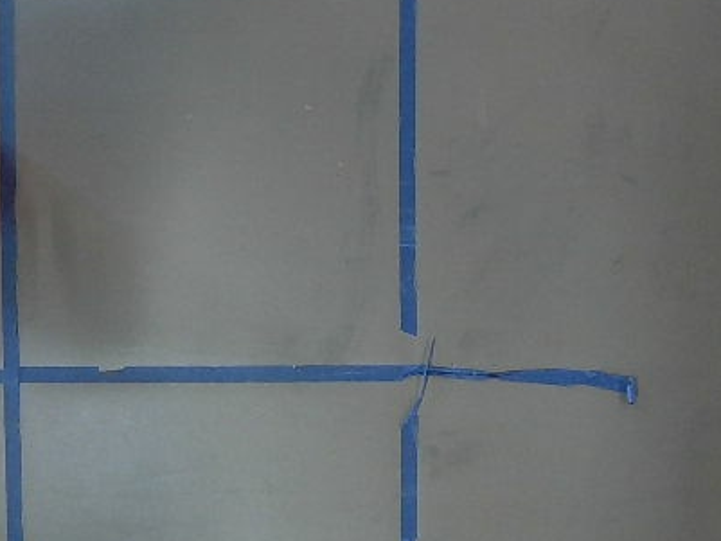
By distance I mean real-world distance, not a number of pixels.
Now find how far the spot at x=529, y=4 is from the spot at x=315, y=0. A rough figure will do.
13 cm or so.
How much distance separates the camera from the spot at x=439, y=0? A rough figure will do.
The spot at x=439, y=0 sits about 51 cm away.
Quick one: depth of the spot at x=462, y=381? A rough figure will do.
50 cm from the camera.
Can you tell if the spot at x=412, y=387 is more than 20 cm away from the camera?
Yes.
